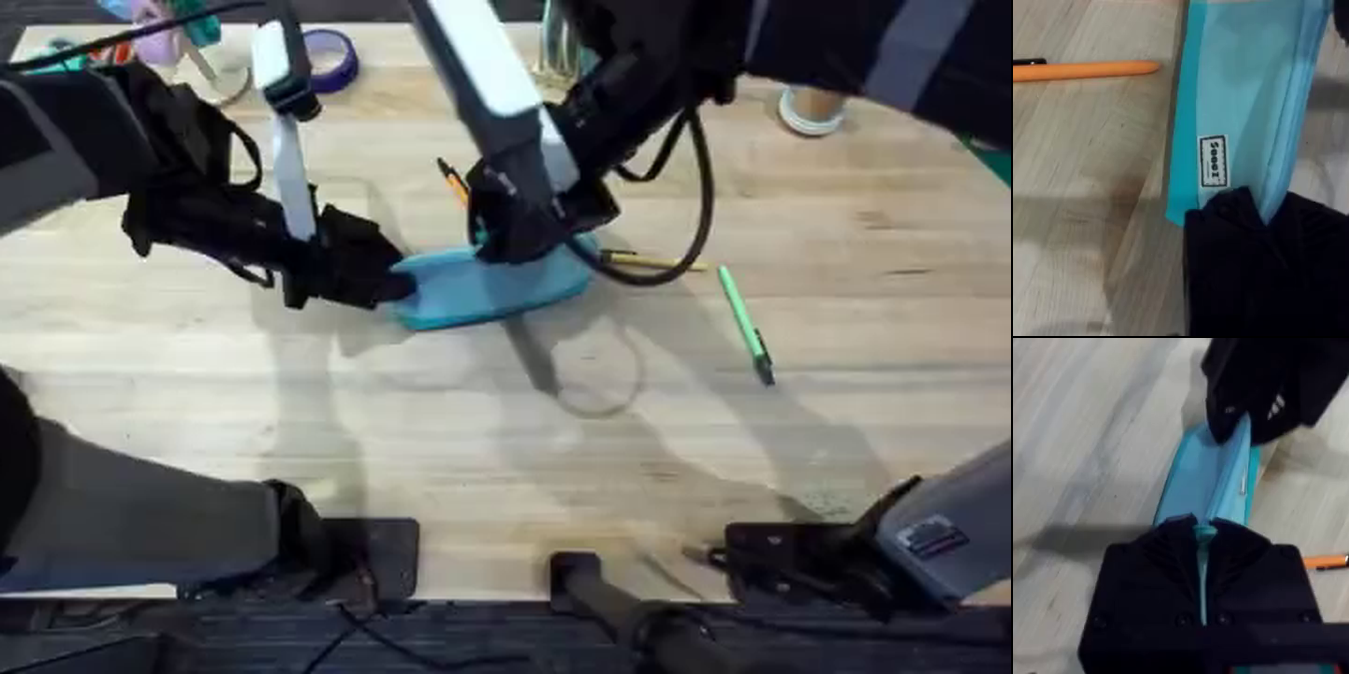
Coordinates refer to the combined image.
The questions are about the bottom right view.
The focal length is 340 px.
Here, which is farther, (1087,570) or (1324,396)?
(1087,570)

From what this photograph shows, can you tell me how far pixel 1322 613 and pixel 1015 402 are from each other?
14.24 inches

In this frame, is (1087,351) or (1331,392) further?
(1087,351)

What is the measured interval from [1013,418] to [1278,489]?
0.259 meters

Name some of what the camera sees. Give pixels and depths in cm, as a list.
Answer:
- bag (1210,478): 26.0 cm

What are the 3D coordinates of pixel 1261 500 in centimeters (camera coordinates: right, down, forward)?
(8.2, -0.5, 34.4)

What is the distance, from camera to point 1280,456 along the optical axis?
348 millimetres

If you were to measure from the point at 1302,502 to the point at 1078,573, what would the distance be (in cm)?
23.1

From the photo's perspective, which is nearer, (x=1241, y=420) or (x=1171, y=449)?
(x=1241, y=420)

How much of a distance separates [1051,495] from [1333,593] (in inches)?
11.77

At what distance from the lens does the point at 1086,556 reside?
1.042 feet

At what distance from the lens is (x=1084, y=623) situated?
0.316 meters

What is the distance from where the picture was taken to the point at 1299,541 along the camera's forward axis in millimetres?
350

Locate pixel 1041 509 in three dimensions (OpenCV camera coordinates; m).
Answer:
(-0.124, 0.003, 0.312)

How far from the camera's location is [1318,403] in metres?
0.231

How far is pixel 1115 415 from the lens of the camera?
0.324 m

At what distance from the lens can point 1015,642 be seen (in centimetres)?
30.7

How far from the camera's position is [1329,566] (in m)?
0.347
